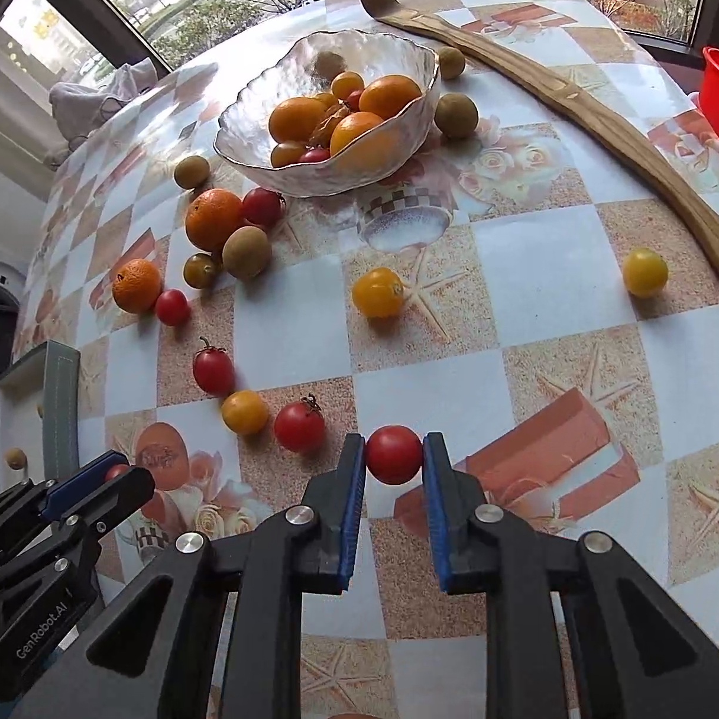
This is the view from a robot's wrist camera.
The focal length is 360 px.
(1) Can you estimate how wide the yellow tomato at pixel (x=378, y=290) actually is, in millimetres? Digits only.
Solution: 22
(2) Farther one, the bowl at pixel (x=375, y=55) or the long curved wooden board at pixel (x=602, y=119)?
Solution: bowl
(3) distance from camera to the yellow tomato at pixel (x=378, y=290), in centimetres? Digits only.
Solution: 14.9
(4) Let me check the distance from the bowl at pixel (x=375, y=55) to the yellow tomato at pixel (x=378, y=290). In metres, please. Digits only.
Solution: 0.166
